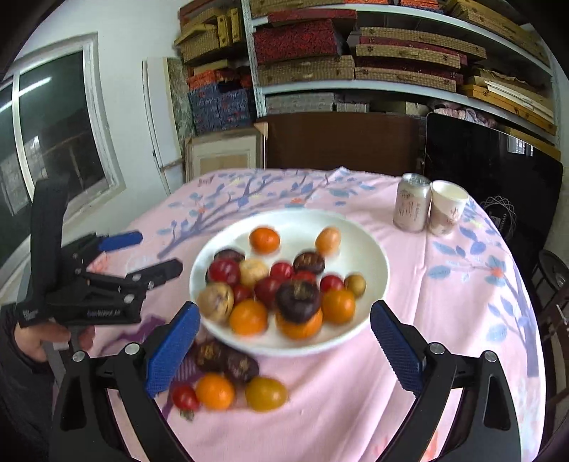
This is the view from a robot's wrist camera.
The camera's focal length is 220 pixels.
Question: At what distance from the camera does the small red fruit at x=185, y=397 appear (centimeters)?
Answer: 15.1 cm

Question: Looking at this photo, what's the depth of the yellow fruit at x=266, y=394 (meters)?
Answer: 0.151 m

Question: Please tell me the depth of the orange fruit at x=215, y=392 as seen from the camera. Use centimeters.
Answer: 15.2 cm

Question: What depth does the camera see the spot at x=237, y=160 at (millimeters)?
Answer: 1244 mm

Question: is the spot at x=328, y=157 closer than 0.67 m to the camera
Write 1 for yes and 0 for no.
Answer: 0

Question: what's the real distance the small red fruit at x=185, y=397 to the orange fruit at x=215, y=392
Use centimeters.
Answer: 3.5 cm

